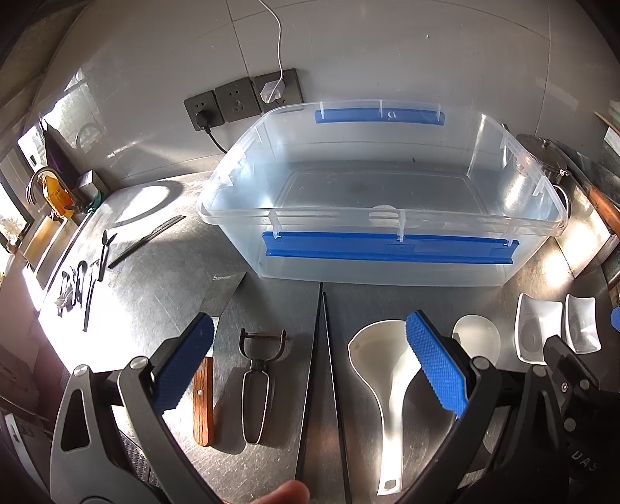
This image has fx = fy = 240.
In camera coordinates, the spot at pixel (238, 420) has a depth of 21 centimeters.
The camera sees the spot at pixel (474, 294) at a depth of 25 centimeters.
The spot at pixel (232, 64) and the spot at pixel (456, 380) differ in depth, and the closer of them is the spot at pixel (456, 380).
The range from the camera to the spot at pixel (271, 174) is 39 centimeters.
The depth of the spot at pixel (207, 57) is 31 centimeters.
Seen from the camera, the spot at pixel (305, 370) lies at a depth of 24 centimeters.
